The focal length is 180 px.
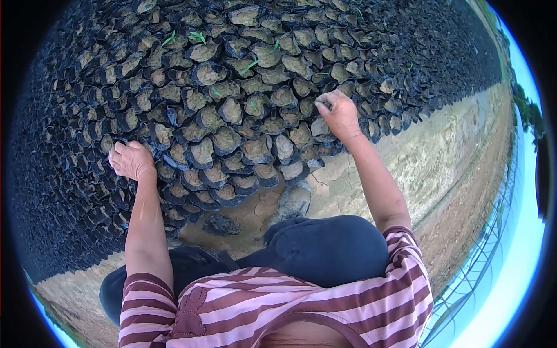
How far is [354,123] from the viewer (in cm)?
35.1

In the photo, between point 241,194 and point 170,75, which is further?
point 241,194

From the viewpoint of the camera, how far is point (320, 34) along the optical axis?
0.354 meters

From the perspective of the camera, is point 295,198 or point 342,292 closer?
point 342,292

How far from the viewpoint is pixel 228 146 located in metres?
0.422

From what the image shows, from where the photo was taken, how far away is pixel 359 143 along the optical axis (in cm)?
34.5

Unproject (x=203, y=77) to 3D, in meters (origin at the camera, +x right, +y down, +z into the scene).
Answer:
(-0.178, -0.236, 0.345)

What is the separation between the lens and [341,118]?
34.4 cm

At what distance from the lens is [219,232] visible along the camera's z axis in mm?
556

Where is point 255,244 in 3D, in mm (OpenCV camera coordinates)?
(-89, 241, 614)

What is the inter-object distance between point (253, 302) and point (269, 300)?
2.0cm

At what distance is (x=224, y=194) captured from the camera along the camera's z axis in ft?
1.539

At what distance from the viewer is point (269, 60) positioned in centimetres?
36.4

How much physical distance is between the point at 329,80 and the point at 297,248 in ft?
1.301

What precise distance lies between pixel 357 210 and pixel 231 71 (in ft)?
2.221

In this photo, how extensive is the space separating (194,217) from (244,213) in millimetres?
163

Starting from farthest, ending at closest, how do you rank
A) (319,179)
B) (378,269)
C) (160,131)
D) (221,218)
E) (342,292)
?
(319,179) → (221,218) → (160,131) → (378,269) → (342,292)

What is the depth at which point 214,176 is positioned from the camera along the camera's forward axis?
44.0 cm

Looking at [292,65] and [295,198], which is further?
[295,198]

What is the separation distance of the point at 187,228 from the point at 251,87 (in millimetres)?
477

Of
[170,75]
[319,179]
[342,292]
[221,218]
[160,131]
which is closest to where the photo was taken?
[342,292]

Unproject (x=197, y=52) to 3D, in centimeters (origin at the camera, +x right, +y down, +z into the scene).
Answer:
(-19.1, -29.4, 30.8)

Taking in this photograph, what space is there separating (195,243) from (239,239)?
164 mm
